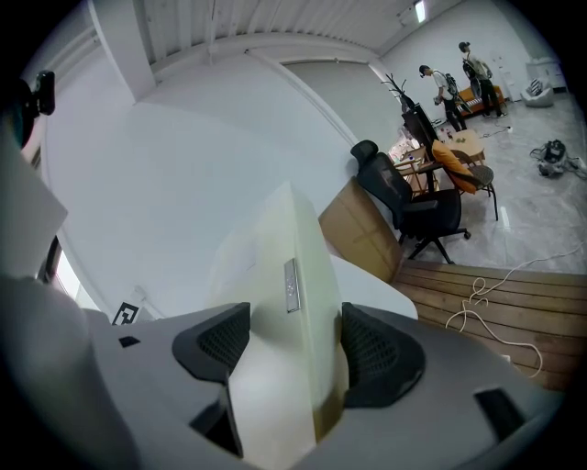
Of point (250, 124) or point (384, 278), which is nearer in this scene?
point (250, 124)

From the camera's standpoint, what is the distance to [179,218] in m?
0.61

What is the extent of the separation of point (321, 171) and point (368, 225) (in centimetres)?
58.4

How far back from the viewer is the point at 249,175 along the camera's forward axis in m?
0.77

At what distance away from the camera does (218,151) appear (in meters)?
0.69

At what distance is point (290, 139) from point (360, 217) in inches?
31.67

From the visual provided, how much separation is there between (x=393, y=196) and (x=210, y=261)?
1386mm

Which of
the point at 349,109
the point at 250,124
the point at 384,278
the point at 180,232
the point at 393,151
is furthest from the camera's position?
the point at 393,151

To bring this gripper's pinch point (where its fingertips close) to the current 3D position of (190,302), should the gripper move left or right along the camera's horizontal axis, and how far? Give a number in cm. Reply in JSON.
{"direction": "left", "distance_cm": 57.6}

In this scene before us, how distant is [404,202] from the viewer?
996 millimetres

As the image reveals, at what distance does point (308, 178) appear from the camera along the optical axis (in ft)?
3.02

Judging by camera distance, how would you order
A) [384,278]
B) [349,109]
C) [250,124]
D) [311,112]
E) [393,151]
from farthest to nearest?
[393,151] → [349,109] → [384,278] → [311,112] → [250,124]

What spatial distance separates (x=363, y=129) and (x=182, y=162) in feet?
6.74

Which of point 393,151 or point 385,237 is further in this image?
point 393,151

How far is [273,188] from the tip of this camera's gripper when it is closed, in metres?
0.80

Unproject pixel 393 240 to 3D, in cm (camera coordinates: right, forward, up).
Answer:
(96.2, 119.8, -5.3)

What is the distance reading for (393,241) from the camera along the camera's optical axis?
3.924 ft

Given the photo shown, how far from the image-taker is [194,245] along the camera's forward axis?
2.113ft

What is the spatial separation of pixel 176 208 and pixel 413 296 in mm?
1671

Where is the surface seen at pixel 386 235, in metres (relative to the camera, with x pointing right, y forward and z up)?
(0.858, 1.164, -0.007)

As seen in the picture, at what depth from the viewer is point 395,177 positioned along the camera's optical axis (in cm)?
102.5

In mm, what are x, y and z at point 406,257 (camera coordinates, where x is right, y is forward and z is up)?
(1108, 1150, -227)

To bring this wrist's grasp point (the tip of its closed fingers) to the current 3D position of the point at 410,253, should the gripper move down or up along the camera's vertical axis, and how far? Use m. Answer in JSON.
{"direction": "down", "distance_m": 0.139}

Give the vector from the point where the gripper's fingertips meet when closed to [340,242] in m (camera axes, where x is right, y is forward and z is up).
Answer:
(0.334, 0.860, -0.006)

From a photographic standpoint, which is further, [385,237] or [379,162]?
[385,237]

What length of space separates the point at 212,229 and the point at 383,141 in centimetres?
247.2

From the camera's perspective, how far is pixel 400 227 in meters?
1.03
